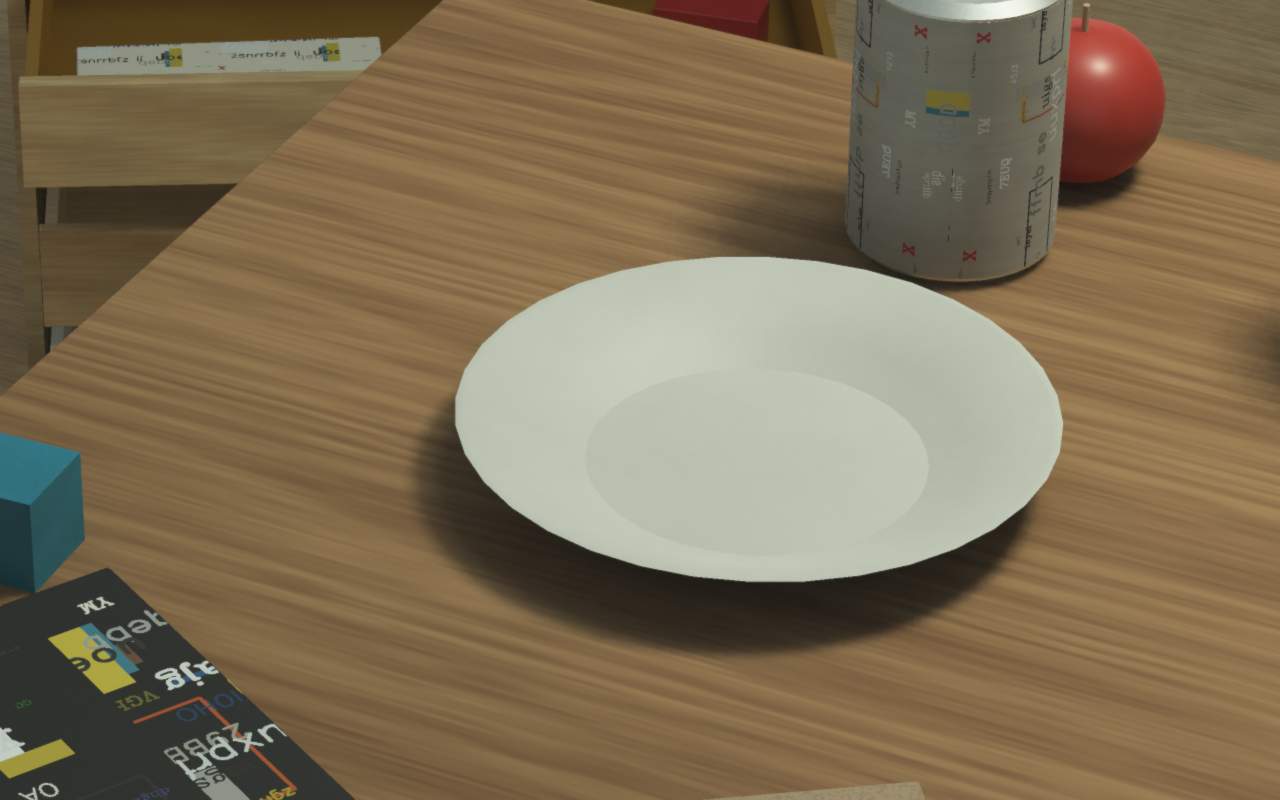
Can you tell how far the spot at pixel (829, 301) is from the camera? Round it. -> The range from the camera to the spot at pixel (829, 301) is 1.6 metres.
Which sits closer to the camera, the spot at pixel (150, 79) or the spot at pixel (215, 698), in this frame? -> Of the two, the spot at pixel (150, 79) and the spot at pixel (215, 698), the one nearest the camera is the spot at pixel (215, 698).
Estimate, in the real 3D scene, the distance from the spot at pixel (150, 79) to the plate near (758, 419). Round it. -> A straight line from the spot at pixel (150, 79) to the plate near (758, 419) would be 1.4 metres long.
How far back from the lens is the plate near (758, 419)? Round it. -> The depth at the plate near (758, 419) is 1.6 metres.
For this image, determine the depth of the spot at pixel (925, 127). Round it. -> Seen from the camera, the spot at pixel (925, 127) lies at a depth of 1.6 metres.
